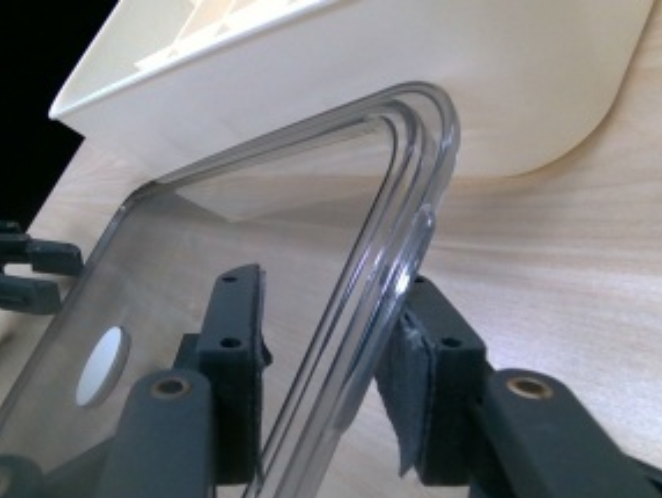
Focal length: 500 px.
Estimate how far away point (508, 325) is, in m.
0.126
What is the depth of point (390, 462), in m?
0.131
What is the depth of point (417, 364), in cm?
7.9
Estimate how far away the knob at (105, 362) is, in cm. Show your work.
True size ~ 4.3 cm
Edge pixels: (84, 407), (122, 330)
Size in pixels = sqrt((122 - 84)**2 + (407 - 330)**2) = 86 px
Depth = focal length * true size / size in pixels = 500 * 4.3 / 86 = 25.0 cm
